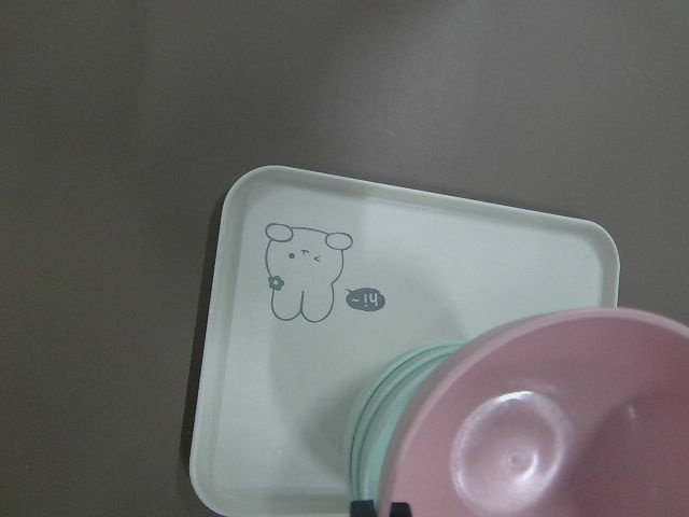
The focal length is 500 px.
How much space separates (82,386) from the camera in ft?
0.960

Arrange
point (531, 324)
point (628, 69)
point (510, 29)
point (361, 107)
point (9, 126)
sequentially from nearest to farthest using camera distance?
point (531, 324), point (9, 126), point (361, 107), point (510, 29), point (628, 69)

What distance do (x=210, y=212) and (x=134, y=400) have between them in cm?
12.2

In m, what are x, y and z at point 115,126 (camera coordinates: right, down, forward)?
(-0.139, -0.082, 0.302)

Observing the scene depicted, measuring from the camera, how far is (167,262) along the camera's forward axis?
30.8 cm

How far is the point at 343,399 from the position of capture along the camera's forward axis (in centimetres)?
33.6

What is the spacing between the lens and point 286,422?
0.324 metres

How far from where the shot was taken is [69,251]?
0.293m

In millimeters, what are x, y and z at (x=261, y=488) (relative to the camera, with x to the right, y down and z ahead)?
(-53, 144, 318)

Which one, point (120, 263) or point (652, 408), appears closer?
point (652, 408)

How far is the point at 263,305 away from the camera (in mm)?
322

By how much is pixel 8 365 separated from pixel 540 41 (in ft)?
1.406

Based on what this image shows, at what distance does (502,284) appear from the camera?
1.223 ft

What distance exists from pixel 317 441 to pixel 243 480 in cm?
5.2

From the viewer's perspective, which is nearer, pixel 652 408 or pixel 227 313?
pixel 652 408

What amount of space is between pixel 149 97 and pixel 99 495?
0.789 ft

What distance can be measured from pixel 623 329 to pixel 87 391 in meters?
0.283

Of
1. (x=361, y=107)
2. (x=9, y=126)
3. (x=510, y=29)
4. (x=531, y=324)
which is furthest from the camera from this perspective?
(x=510, y=29)

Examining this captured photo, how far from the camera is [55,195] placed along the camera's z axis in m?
0.292

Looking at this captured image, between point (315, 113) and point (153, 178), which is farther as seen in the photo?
point (315, 113)

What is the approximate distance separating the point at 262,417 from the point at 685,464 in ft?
0.739

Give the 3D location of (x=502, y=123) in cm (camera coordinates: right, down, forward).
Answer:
(11.9, -10.4, 37.9)

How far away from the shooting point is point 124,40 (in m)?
0.305
